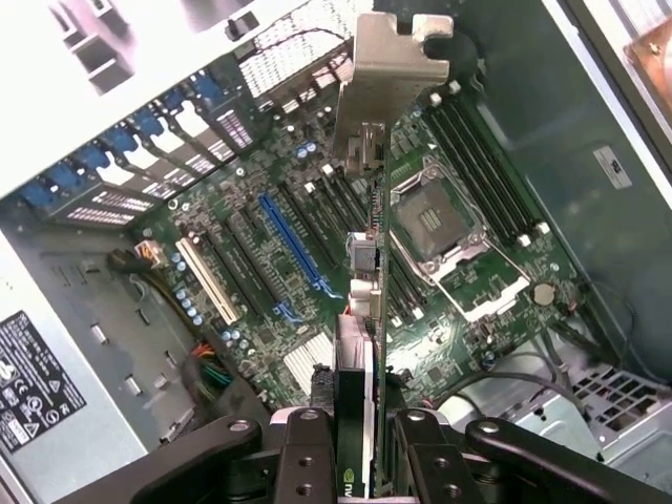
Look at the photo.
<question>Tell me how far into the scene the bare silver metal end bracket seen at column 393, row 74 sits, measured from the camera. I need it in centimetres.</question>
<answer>Roughly 10.5 centimetres.</answer>
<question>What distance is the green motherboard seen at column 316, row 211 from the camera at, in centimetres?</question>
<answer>Around 37.2 centimetres.</answer>
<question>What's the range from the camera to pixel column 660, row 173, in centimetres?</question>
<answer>The depth is 23.0 centimetres.</answer>
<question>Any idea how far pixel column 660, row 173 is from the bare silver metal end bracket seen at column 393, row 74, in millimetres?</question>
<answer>Straight line: 210 millimetres.</answer>
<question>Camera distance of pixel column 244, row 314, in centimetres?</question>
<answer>I'd estimate 37.2 centimetres.</answer>
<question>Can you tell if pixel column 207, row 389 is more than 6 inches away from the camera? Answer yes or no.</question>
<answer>Yes</answer>
